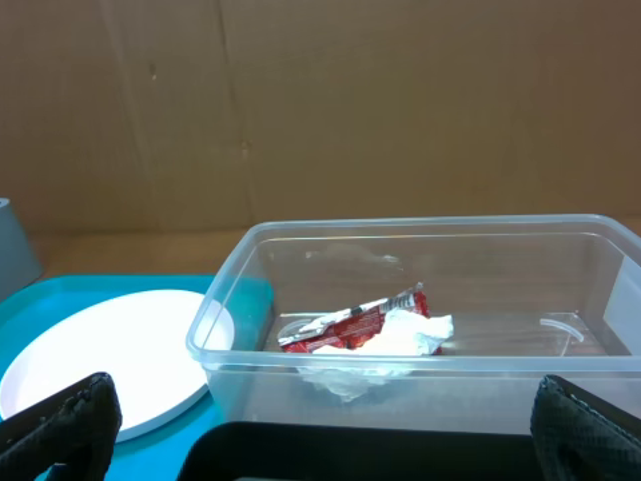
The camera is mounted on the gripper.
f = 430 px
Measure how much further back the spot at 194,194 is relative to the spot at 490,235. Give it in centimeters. About 25.2 centimeters
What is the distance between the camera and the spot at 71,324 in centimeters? About 41.6 centimeters
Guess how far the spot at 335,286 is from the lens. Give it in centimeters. About 42.1 centimeters
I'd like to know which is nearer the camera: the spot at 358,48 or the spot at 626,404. The spot at 626,404
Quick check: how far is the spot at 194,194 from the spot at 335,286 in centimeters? About 31.6 centimeters
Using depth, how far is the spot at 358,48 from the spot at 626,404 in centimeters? About 45.4 centimeters
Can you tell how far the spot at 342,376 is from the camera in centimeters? About 24.8 centimeters
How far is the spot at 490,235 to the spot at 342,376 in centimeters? About 21.2 centimeters
